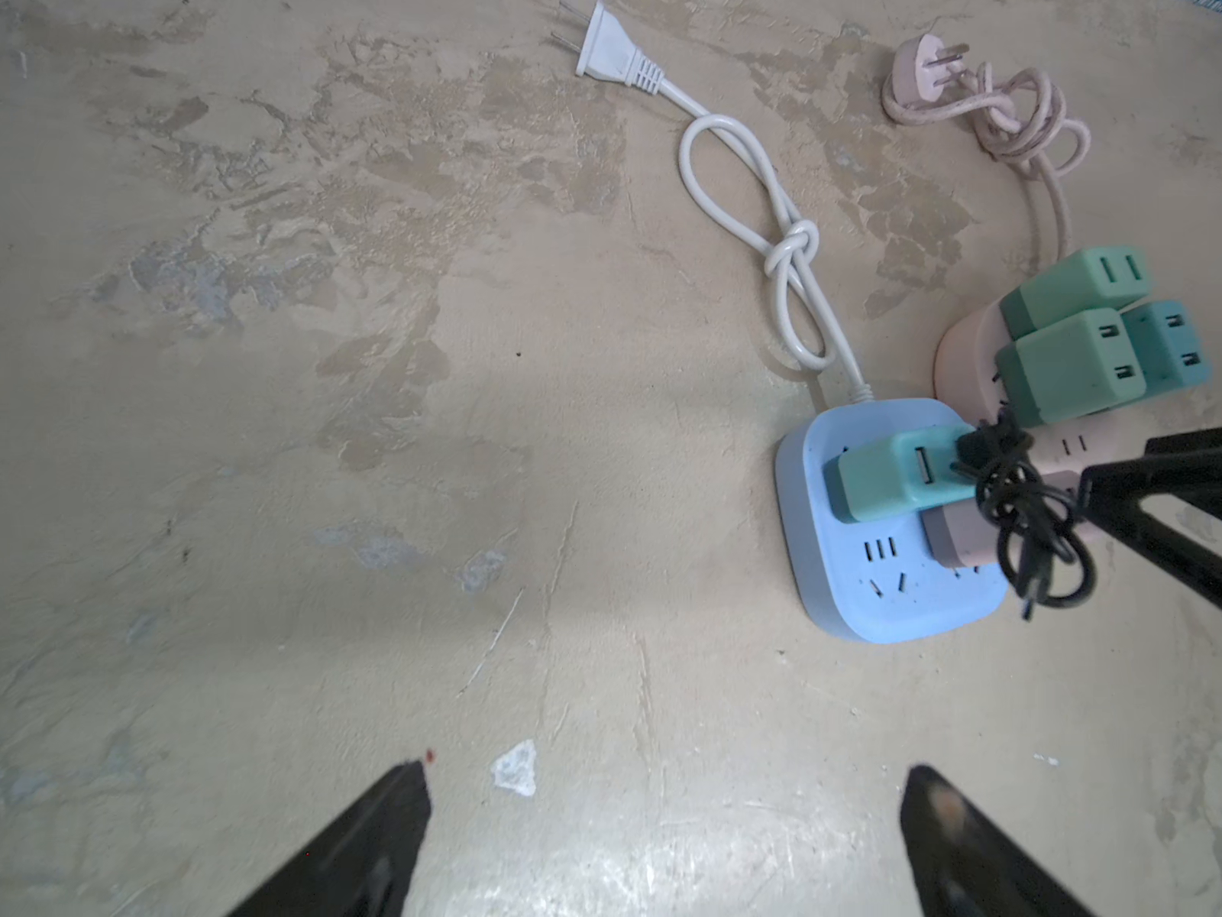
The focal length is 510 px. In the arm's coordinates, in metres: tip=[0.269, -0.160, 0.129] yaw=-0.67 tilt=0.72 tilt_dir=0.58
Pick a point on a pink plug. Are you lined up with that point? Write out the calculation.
Pink plug: at (926, 67)
Where the gripper would land if lowered vertically: (579, 641)
Error right in the picture ≈ 0.199 m
Error up in the picture ≈ 0.300 m
Picture right, in the arm's axes = (cos(yaw), sin(yaw)) = (cos(-0.67), sin(-0.67)) = (0.784, -0.621)
Picture up, in the arm's axes = (-sin(yaw), cos(yaw)) = (0.621, 0.784)
Move = error right × picture right + error up × picture up = 0.199 × (0.784, -0.621) + 0.300 × (0.621, 0.784) = (0.342, 0.112) m
New position = tip + move = (0.269, -0.160) + (0.342, 0.112) = (0.611, -0.048) m
Length of the move = √(0.342² + 0.112²) = 0.360 m
Lined up (within 0.02 m)? 0.360 ≥ 0.02, so no
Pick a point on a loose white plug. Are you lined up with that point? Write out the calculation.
Loose white plug: at (607, 48)
Where the gripper would land if lowered vertically: (579, 641)
Error right in the picture ≈ 0.007 m
Error up in the picture ≈ 0.268 m
Picture right, in the arm's axes = (cos(yaw), sin(yaw)) = (cos(-0.67), sin(-0.67)) = (0.784, -0.621)
Picture up, in the arm's axes = (-sin(yaw), cos(yaw)) = (0.621, 0.784)
Move = error right × picture right + error up × picture up = 0.007 × (0.784, -0.621) + 0.268 × (0.621, 0.784) = (0.172, 0.206) m
New position = tip + move = (0.269, -0.160) + (0.172, 0.206) = (0.441, 0.046) m
Length of the move = √(0.172² + 0.206²) = 0.268 m
Lined up (within 0.02 m)? 0.268 ≥ 0.02, so no
